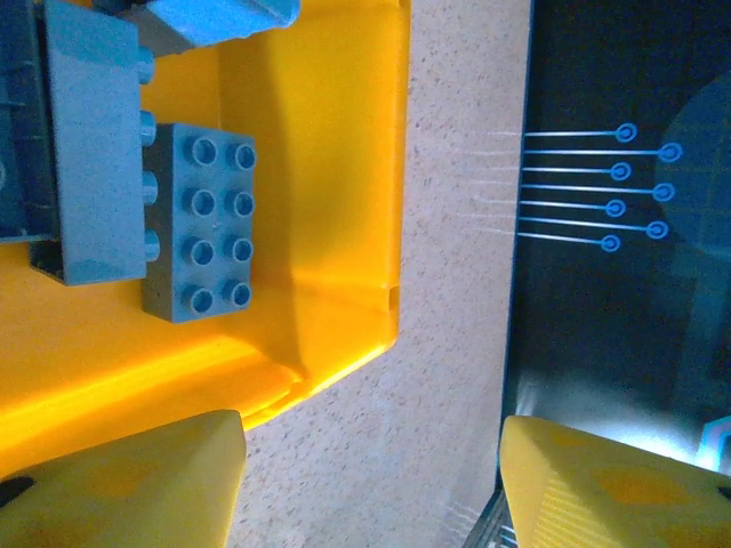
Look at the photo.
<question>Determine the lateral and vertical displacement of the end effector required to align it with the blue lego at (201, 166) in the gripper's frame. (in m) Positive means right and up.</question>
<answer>(-0.053, 0.040)</answer>
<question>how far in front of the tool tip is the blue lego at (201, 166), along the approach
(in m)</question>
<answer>0.067</answer>
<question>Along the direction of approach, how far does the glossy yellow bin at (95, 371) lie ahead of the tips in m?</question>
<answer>0.044</answer>
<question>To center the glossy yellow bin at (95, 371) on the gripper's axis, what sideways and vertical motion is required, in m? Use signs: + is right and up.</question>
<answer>(-0.090, -0.021)</answer>
